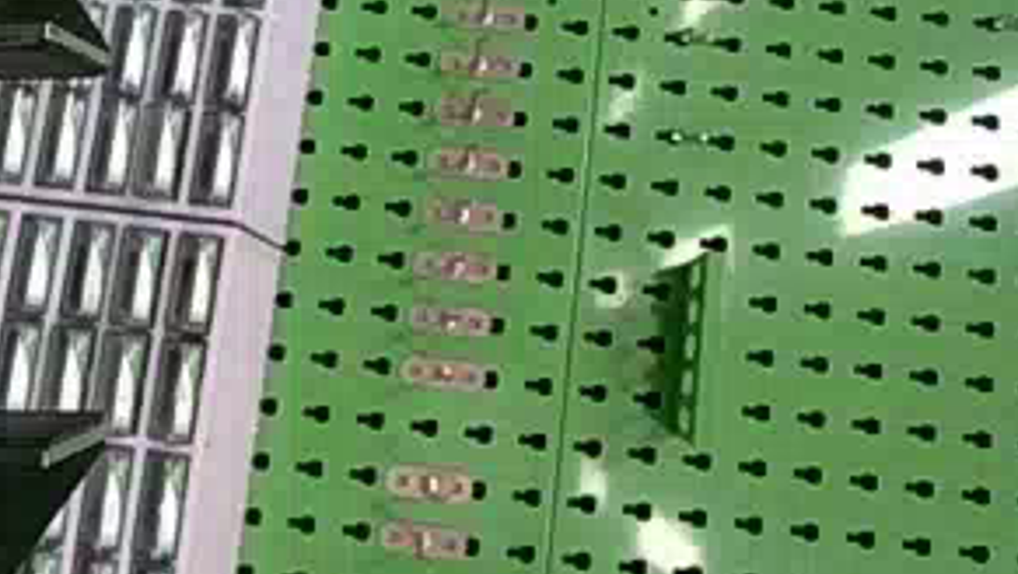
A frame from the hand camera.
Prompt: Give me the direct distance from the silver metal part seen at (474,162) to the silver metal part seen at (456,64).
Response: The distance of the silver metal part seen at (474,162) from the silver metal part seen at (456,64) is about 3.9 inches.

